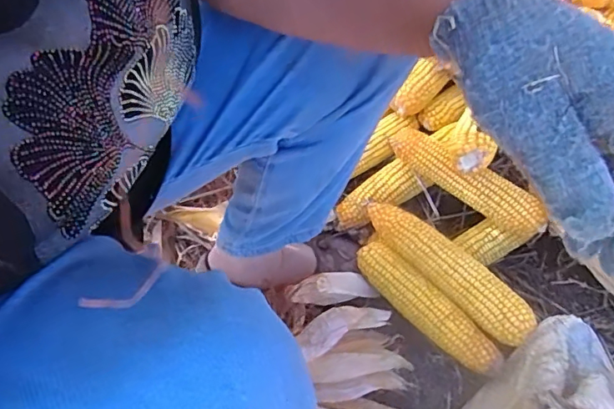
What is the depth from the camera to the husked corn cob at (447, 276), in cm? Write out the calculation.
Edges: (374, 204), (526, 338)
Real size parallel to the image plane ≈ 25.8 cm
Size in pixels = √((526 - 374)² + (338 - 204)²) = 203 px
Focal length ≈ 490 px
Depth = focal length × real size / size in pixels = 490 × 25.8 / 203 = 62.3 cm
